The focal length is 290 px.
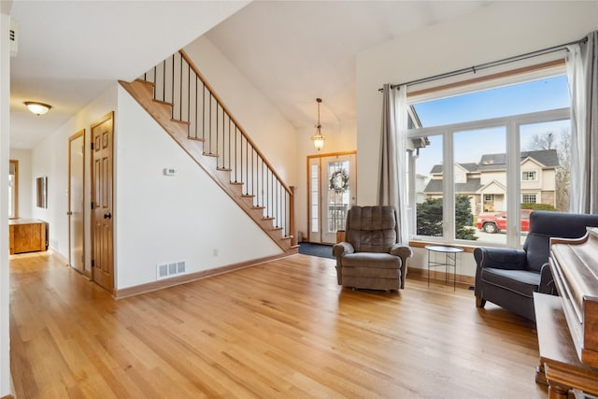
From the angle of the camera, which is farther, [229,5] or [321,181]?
[321,181]

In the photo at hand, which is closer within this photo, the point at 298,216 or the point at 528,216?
the point at 528,216

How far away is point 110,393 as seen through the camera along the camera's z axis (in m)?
1.72

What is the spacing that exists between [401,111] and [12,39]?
4.05 meters

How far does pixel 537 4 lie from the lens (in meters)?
3.28

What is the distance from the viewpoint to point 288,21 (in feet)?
15.6

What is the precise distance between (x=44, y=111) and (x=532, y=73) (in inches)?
251

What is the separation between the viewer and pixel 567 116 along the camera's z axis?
3234 millimetres

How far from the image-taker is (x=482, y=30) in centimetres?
362

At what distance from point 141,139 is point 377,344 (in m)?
3.35

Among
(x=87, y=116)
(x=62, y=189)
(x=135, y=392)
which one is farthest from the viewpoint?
(x=62, y=189)

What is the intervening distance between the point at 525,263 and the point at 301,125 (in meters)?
5.61

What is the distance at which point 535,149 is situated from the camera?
3451 mm

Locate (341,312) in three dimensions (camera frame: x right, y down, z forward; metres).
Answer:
(0.42, 1.12, 2.89)

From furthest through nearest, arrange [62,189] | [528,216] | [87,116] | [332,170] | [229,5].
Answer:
[332,170] → [62,189] → [87,116] → [528,216] → [229,5]

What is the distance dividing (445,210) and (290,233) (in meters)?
3.15

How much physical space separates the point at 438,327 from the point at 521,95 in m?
2.98

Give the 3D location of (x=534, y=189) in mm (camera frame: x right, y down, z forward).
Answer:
(2801, -122, 3457)

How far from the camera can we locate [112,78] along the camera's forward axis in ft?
10.6

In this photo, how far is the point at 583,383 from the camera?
2.65 ft

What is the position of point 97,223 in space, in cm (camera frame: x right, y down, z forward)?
(-266, 32, 385)

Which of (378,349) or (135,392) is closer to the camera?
(135,392)

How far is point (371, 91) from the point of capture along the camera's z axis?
4539 millimetres
